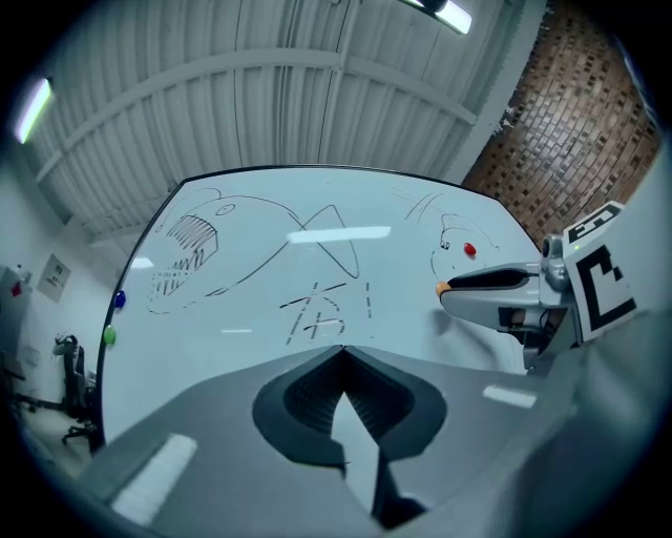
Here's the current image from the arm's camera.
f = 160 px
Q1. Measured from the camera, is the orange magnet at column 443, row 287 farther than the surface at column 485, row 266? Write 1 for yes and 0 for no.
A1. 0

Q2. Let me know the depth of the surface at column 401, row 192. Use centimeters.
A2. Roughly 34.5 centimeters

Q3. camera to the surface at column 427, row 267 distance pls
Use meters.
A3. Roughly 0.225 meters

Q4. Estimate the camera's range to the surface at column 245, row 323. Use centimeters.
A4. Roughly 15.2 centimeters

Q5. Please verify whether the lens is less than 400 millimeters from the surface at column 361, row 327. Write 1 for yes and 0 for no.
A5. 1

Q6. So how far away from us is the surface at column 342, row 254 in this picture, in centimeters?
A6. Roughly 21.7 centimeters

